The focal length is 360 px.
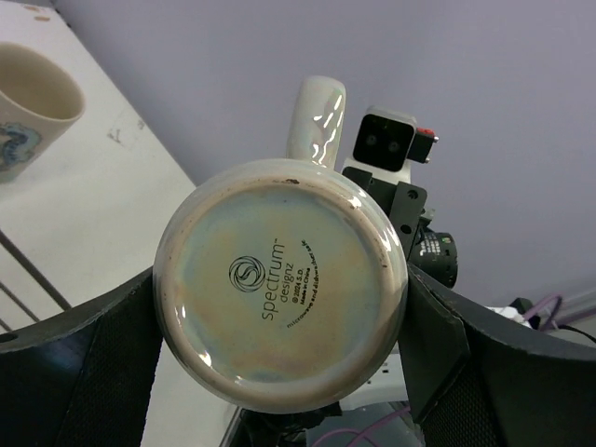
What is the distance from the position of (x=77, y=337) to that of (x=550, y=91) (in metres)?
0.725

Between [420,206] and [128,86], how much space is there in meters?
0.695

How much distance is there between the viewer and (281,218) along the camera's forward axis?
11.3cm

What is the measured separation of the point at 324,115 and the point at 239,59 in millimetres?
607

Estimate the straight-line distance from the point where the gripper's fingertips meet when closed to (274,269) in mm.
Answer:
36

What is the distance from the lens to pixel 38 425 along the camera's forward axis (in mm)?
75

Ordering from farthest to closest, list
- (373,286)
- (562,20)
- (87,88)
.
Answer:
(87,88), (562,20), (373,286)

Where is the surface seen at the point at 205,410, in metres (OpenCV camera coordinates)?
(-0.135, 0.251, 0.492)

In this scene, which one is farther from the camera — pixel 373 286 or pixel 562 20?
pixel 562 20

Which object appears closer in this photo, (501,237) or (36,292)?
(36,292)

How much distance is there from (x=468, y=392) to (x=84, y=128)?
0.646m

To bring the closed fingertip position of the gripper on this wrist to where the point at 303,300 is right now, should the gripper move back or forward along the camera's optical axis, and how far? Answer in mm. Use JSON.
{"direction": "back", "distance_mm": 34}

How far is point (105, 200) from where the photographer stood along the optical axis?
53.1 cm

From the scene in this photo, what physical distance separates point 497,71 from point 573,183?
242 mm

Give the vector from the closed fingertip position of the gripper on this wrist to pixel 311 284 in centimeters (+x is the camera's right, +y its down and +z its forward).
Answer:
(1.1, -0.6, -3.4)

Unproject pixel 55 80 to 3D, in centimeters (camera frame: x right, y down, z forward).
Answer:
(-27.7, -16.2, 40.0)

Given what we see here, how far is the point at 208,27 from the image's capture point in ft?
2.153

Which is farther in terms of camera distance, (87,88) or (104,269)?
(87,88)

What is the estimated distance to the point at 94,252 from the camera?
474 mm

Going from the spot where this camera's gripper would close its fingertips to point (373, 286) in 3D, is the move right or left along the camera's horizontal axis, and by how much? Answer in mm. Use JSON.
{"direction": "right", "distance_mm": 30}

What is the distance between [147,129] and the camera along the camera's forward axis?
690 millimetres

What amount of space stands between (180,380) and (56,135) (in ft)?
1.098

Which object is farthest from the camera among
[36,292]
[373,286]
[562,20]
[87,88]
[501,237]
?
[501,237]

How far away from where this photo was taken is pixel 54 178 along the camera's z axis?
0.481 meters

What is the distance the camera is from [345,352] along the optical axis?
4.55 inches

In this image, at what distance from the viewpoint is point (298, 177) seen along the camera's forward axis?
111 mm

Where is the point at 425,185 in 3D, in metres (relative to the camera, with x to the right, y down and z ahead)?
(0.230, -0.077, 0.687)
